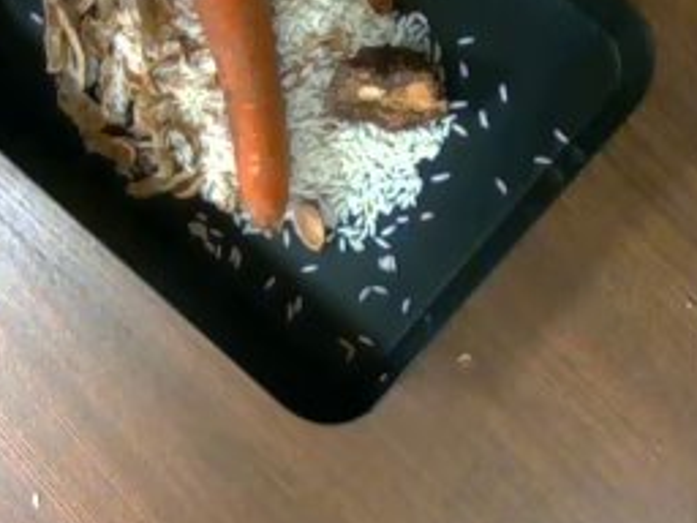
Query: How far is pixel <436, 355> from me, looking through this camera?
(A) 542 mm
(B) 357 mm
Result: B
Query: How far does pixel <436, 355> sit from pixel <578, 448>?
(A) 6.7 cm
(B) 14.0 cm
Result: A
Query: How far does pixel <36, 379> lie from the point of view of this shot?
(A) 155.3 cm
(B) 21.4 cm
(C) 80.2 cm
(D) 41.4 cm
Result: D
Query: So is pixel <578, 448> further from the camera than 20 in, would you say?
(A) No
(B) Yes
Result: A
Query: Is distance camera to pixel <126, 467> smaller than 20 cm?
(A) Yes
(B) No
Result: B
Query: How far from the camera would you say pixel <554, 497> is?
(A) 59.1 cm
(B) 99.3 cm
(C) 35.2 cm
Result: C
